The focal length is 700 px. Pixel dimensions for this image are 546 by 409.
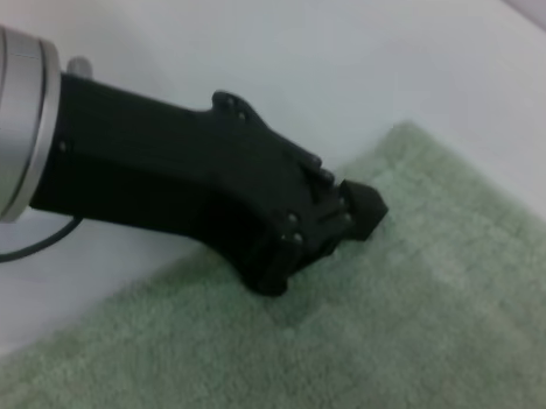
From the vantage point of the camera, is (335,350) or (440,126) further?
(440,126)

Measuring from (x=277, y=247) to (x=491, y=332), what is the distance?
0.09m

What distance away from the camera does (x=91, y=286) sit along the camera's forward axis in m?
0.28

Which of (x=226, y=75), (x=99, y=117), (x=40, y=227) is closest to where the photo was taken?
(x=99, y=117)

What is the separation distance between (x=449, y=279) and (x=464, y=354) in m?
0.03

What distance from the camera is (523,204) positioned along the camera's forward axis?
31.5 cm

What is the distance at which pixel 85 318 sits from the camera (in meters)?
0.26

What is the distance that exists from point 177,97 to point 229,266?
11.1 centimetres

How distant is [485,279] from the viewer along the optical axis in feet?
0.92

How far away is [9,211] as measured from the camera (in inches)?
8.30

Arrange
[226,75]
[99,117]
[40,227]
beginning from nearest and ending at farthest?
[99,117], [40,227], [226,75]

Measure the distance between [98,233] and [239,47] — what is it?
14.2 cm

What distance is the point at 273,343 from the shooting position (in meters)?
0.26

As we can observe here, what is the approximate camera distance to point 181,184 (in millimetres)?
229

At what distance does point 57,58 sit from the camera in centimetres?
20.9

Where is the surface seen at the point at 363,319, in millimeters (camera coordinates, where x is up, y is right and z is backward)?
(-44, 34, -268)

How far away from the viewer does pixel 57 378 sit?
0.25 m

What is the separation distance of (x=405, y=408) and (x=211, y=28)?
234 millimetres

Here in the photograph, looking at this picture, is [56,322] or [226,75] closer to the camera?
[56,322]

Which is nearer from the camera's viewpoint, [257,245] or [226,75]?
[257,245]

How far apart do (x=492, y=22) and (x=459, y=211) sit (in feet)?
0.51

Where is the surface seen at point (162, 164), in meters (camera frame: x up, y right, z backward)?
(0.013, -0.035, -0.222)

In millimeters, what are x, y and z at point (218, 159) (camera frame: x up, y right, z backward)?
(15, -18, -238)
